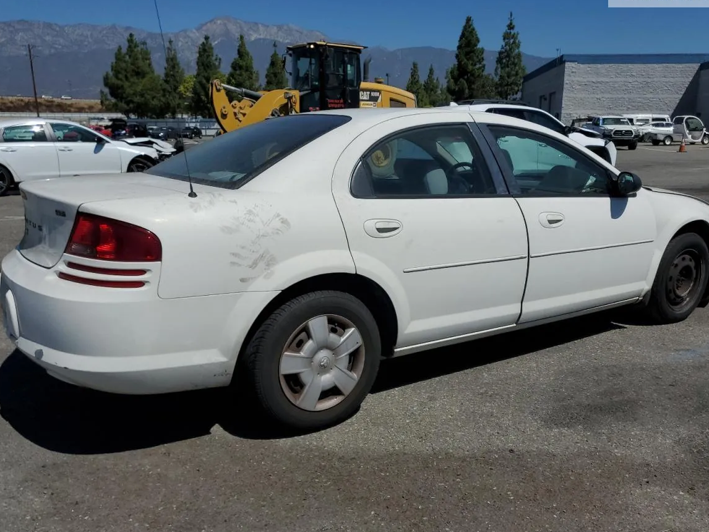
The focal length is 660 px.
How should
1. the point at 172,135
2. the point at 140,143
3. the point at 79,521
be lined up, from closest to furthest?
1. the point at 79,521
2. the point at 140,143
3. the point at 172,135

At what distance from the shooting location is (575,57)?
55772 mm

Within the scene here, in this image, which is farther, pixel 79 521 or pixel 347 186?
pixel 347 186

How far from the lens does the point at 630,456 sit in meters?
3.07

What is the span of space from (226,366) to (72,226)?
0.91 meters

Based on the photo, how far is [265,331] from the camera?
3.01 meters

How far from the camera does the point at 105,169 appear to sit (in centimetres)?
1367

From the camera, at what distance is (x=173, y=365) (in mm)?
2860

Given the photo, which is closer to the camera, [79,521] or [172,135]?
[79,521]

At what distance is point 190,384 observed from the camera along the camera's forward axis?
295cm

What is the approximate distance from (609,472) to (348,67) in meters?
15.1

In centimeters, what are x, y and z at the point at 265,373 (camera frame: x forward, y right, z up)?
(303, -41, -49)

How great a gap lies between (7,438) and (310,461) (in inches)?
59.3

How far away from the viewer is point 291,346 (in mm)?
3111

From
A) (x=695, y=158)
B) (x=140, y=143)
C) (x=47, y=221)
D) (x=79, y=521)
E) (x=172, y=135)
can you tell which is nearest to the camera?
(x=79, y=521)

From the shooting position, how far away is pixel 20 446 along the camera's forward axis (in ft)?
10.3

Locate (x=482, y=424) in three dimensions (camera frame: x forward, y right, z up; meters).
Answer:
(3.39, 0.66, -0.81)

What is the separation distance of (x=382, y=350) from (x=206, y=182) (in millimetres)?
1280

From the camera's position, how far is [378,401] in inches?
146

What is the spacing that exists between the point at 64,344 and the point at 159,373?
16.1 inches

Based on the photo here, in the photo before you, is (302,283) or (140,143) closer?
(302,283)

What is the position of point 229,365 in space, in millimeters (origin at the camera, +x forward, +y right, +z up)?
(2986, -567, -449)

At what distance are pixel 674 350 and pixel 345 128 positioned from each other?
2.73 meters
